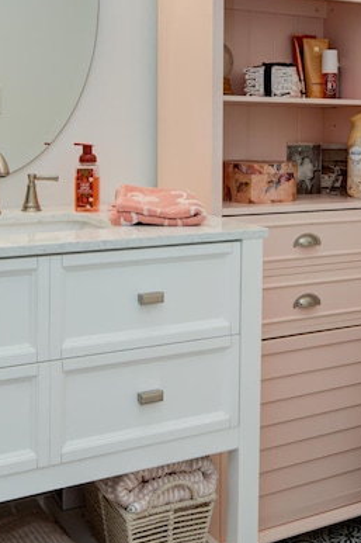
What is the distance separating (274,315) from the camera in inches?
86.4

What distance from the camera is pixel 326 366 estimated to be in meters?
2.30

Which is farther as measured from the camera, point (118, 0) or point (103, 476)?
point (118, 0)

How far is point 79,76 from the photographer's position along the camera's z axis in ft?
7.07

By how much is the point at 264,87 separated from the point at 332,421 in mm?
964

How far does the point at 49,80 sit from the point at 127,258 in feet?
2.28

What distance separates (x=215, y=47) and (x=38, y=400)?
0.97 metres

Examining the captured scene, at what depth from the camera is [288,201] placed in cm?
229

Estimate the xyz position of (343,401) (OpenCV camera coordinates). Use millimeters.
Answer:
(466, 361, 2355)

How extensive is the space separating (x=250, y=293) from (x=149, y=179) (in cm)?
63

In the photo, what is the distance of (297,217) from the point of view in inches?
86.1

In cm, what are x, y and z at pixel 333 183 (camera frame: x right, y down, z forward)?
(48, -28, 250)

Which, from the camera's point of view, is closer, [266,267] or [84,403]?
[84,403]

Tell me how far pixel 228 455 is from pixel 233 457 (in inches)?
2.3

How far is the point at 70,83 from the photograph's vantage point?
2144 millimetres

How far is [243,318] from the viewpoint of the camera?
185 cm

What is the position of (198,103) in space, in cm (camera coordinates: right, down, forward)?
(5, -45, 208)

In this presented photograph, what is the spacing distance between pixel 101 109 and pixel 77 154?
148 mm

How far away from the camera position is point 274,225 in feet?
7.08

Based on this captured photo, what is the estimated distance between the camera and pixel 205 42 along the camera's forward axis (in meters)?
2.02

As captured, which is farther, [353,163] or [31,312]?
[353,163]
